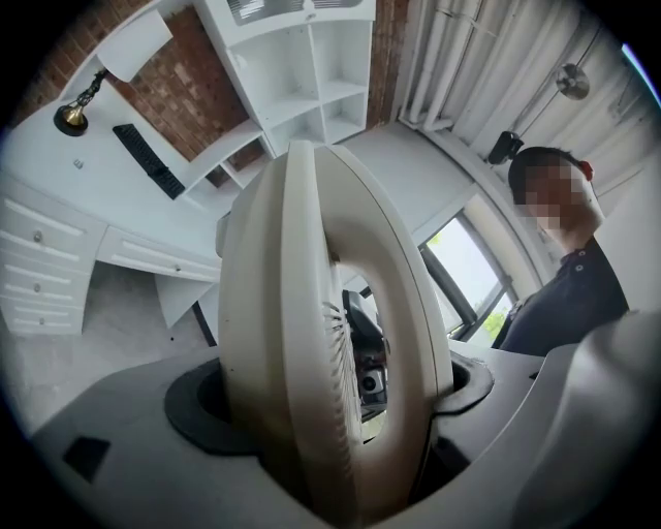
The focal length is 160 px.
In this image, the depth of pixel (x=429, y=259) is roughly 1340 millimeters.
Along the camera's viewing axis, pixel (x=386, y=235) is 69 millimeters out.
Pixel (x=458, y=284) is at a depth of 1312 millimeters.
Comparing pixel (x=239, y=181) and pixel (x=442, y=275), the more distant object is pixel (x=442, y=275).
